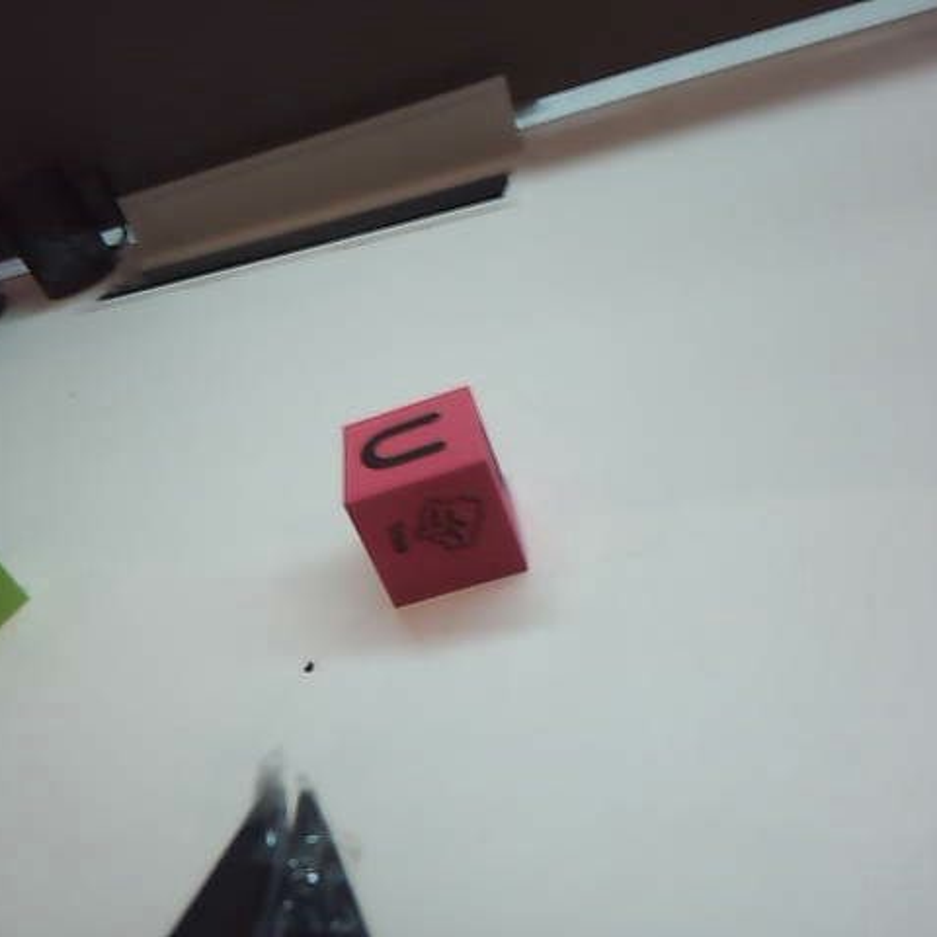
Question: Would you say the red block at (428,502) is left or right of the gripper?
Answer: Right.

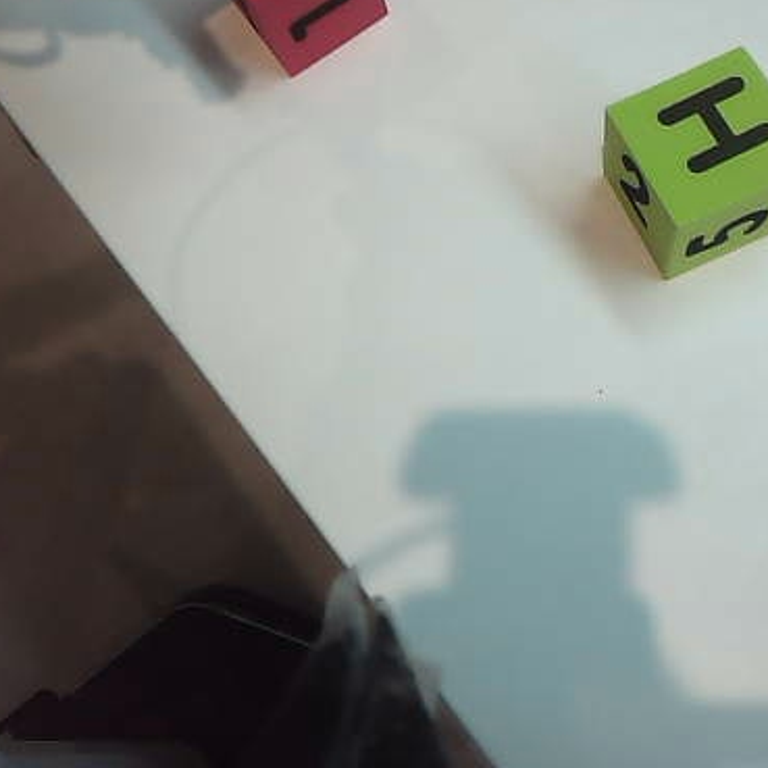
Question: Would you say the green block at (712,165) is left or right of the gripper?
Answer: Right.

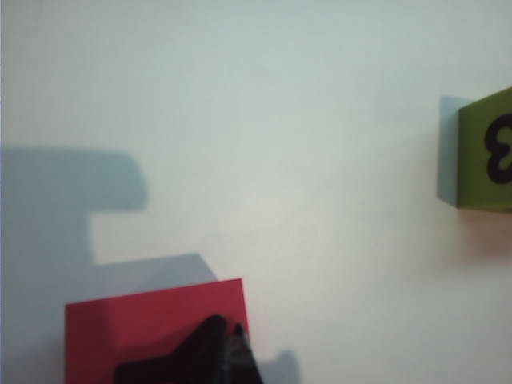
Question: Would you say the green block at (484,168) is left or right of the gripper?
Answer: Right.

